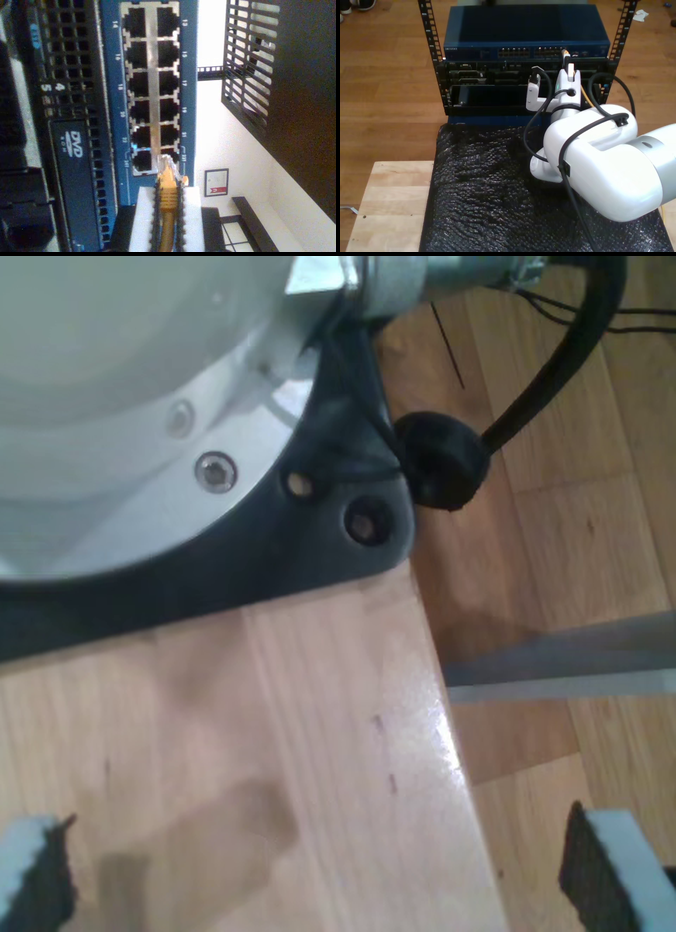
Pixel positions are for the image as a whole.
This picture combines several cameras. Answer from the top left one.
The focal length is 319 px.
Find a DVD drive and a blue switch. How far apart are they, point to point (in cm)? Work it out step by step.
DVD drive: pixel (78, 173), depth ~ 15.6 cm
Blue switch: pixel (186, 79), depth ~ 16.1 cm
Difference in the image plane ~ 7.0 cm
Depth difference = 16.1 - 15.6 = 0.5 cm
Total distance = sqrt(difference in the image plane**2 + depth difference**2) = sqrt(7.0**2 + 0.5**2) = 7.0 cm
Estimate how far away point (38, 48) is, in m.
0.130
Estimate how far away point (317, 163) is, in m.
0.335
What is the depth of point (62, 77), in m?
0.138
